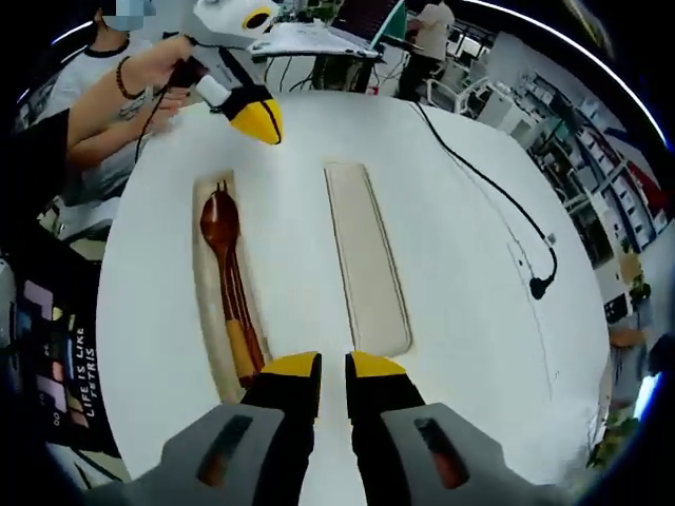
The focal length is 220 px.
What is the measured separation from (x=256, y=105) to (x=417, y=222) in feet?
0.730

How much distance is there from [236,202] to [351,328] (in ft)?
0.580

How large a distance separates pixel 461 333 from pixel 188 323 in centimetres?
26.8

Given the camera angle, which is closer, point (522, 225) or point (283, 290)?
point (283, 290)

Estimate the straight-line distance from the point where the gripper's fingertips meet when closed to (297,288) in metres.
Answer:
0.083

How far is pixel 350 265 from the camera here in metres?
0.213

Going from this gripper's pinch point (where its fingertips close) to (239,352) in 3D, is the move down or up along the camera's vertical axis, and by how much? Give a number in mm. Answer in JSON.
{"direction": "down", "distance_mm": 23}

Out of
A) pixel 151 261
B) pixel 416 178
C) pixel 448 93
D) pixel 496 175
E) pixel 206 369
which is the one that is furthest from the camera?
pixel 448 93

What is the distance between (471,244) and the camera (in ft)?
0.849

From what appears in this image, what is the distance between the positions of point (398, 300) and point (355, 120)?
1.046 ft

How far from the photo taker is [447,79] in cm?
223.6

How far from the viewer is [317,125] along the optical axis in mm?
319

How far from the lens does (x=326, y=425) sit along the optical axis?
141mm

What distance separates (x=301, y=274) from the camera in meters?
0.200

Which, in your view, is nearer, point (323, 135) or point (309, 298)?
point (309, 298)

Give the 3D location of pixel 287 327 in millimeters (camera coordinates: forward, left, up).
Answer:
(176, 40, -63)

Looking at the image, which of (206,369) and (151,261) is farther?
(151,261)

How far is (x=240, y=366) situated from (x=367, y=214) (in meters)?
0.198

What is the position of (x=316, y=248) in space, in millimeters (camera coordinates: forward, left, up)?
(215, 18, 4)

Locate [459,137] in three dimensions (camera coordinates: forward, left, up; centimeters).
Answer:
(41.6, -29.3, 27.3)

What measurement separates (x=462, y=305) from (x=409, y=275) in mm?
74

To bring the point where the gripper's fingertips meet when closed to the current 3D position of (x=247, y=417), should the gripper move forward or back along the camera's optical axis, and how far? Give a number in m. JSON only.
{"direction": "back", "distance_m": 0.075}

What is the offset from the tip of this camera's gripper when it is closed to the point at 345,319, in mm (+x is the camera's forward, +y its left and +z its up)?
(60, 3, -3)

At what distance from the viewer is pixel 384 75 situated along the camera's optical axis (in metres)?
1.385

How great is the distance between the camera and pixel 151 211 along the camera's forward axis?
0.200m

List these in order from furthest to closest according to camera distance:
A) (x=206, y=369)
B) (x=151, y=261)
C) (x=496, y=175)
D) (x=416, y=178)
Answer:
(x=496, y=175) → (x=416, y=178) → (x=151, y=261) → (x=206, y=369)

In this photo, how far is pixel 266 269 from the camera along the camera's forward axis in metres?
0.196
